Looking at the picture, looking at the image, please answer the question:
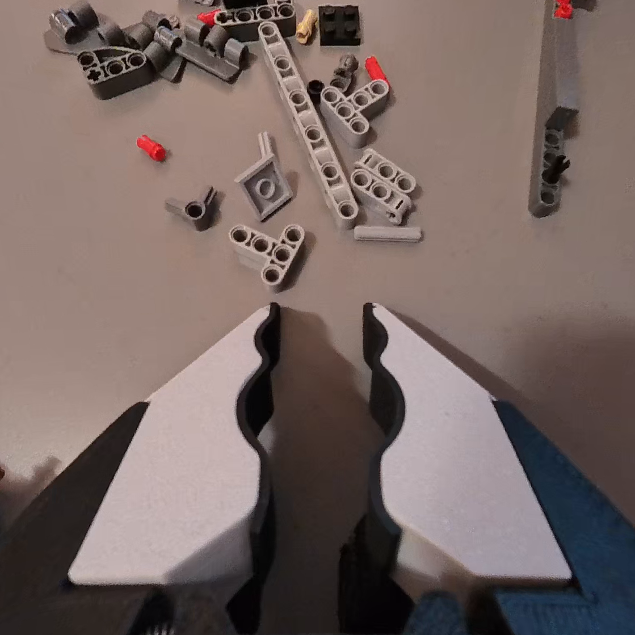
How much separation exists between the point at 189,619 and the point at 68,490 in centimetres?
3.2

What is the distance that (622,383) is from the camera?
0.495 ft

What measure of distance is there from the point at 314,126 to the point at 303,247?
4.4 centimetres

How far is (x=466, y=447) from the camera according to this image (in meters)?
0.081

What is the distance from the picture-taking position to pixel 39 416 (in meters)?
0.143

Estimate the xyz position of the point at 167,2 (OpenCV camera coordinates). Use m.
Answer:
(-0.060, -0.124, 0.196)

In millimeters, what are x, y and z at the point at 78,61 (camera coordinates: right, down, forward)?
(-92, -96, 186)

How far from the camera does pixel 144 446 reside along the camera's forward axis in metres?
0.081

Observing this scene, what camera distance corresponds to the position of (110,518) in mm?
68

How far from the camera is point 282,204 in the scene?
169 millimetres

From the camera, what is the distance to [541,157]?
169mm

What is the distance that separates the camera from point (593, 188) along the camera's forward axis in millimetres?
174

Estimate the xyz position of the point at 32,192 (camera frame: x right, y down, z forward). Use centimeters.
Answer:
(-10.1, -4.3, 16.8)

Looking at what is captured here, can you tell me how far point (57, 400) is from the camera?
0.145 m
